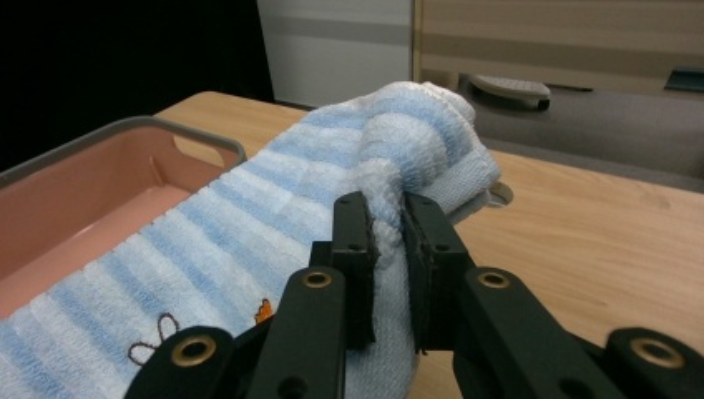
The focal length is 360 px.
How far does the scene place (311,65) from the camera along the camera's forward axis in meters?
1.588

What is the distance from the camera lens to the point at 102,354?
0.100 metres

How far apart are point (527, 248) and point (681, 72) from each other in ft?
3.685

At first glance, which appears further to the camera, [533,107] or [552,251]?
[533,107]

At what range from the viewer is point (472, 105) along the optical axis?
1782mm

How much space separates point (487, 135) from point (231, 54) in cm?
109.7

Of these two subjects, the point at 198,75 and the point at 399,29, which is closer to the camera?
the point at 399,29

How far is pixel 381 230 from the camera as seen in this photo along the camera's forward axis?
96 millimetres

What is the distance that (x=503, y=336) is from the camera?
0.176 ft

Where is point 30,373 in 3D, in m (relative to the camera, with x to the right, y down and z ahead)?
(-0.085, 0.046, 0.095)

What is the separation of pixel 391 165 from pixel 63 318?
112mm

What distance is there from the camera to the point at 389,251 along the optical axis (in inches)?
3.62

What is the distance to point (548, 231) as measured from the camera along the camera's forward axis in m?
0.329

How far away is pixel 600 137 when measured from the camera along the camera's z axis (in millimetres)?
1469

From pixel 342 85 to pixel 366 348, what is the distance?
1.592m

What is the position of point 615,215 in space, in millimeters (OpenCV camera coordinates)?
(250, 15, 340)

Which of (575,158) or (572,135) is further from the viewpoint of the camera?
(572,135)
